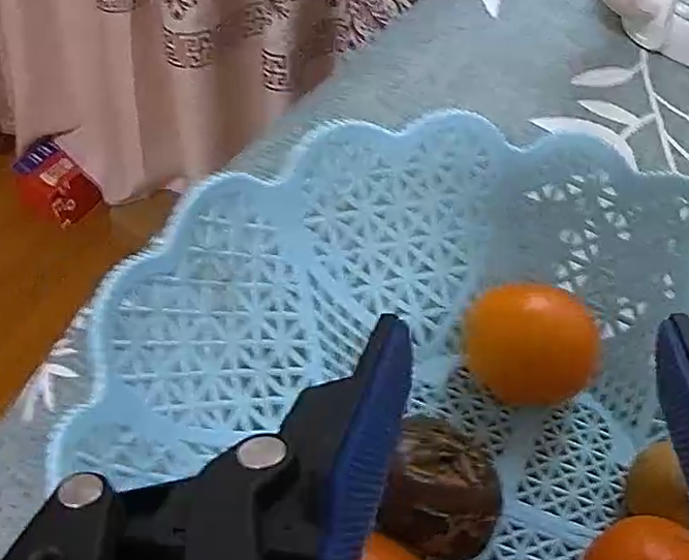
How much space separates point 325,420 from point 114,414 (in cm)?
7.1

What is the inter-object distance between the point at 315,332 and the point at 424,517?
0.07 m

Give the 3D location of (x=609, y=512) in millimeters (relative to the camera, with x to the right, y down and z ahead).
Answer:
(75, 73, 172)

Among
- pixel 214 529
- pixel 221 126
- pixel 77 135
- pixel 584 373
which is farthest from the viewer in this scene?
pixel 77 135

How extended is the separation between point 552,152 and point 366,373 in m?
0.12

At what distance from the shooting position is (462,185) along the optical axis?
0.20m

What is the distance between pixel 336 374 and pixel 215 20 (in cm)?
65.3

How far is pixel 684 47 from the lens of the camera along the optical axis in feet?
1.05

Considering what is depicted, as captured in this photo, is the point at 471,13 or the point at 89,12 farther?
the point at 89,12

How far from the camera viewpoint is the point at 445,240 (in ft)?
0.67

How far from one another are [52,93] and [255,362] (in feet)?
3.78

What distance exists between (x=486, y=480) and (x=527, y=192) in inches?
3.82

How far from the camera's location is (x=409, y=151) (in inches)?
7.64

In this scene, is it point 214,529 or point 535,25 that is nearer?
point 214,529

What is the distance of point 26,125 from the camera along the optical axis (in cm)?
116.8

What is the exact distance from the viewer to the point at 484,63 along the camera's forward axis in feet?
0.99

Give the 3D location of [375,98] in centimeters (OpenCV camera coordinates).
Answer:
(1.3, -8.1, 27.9)

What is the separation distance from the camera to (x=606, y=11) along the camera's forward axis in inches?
14.22

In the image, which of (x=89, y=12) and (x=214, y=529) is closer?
(x=214, y=529)

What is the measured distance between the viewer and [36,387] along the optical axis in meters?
0.20

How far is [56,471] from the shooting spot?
4.68 inches

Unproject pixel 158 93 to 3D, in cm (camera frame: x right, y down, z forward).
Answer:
(-31.6, -28.5, 98.4)

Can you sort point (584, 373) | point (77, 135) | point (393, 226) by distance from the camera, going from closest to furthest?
point (584, 373)
point (393, 226)
point (77, 135)
